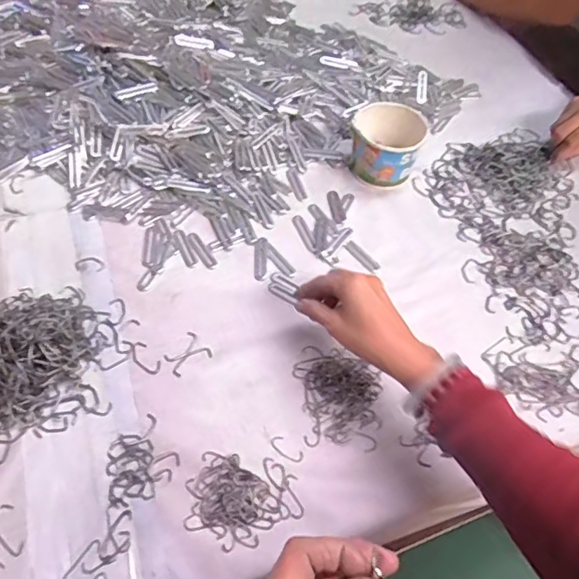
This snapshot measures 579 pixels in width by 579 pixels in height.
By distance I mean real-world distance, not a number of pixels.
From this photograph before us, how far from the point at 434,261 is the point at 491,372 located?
0.151m

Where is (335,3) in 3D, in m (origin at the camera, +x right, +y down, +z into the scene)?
(0.084, -0.524, 0.974)

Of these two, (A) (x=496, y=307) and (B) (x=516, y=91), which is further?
(B) (x=516, y=91)

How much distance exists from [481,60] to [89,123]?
61.9cm

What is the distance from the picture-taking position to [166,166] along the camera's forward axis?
66.9 cm

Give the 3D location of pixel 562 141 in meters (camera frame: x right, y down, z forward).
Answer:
(0.371, -0.200, 0.721)

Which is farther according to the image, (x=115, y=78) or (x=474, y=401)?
(x=115, y=78)

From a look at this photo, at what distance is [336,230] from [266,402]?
238mm

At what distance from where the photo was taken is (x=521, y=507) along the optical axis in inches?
15.12

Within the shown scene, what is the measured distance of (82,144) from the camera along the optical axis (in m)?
0.679

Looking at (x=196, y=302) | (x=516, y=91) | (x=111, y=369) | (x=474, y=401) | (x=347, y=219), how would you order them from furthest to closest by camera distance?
(x=516, y=91) → (x=347, y=219) → (x=196, y=302) → (x=111, y=369) → (x=474, y=401)

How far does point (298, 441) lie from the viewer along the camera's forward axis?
49.8 cm

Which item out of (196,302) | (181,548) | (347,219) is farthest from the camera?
(347,219)

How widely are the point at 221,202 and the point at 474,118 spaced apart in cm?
44.2

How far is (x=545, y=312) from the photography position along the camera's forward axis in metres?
0.600

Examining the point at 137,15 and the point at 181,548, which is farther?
the point at 137,15

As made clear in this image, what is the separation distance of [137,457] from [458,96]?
693 millimetres

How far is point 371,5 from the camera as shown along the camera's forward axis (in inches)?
38.35

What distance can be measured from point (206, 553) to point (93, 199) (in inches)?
16.91

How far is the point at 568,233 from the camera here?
0.671m

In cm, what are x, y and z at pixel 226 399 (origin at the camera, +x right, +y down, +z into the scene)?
(-6.1, 10.7, 51.2)

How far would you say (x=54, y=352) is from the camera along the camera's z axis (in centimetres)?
49.9

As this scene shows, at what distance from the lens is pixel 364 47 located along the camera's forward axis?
0.868m
